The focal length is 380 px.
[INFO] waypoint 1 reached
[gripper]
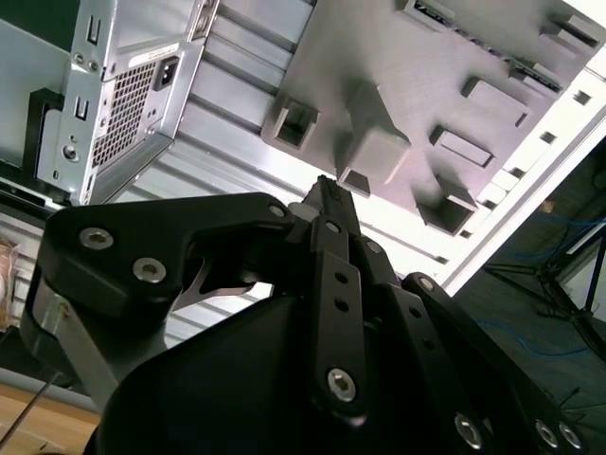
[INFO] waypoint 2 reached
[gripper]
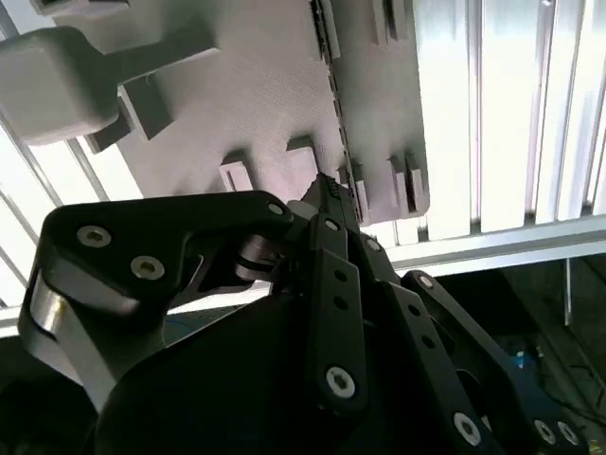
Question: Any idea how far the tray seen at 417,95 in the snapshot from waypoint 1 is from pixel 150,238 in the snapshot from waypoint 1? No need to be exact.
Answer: I'd say 295mm.

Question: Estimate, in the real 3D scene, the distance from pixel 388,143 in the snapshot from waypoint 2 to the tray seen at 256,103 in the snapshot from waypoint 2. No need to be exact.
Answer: roughly 90mm

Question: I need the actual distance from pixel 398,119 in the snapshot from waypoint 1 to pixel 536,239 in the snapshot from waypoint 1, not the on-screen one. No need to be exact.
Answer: 1229mm or so.

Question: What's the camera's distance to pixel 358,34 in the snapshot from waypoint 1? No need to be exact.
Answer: It's 301mm away.

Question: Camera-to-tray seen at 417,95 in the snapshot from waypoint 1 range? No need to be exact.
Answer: The tray seen at 417,95 in the snapshot from waypoint 1 sits about 321mm away.

